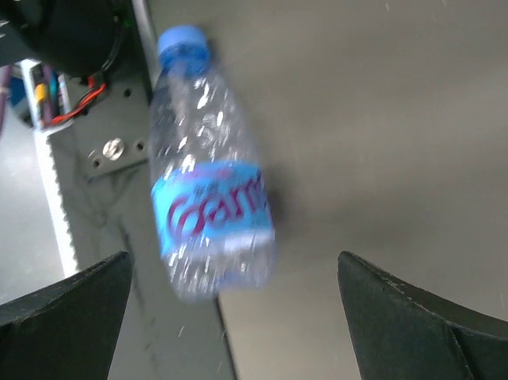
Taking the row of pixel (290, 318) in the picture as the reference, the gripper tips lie above it.
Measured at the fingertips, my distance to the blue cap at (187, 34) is 0.150 m.
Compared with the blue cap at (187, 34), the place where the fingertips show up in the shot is lower.
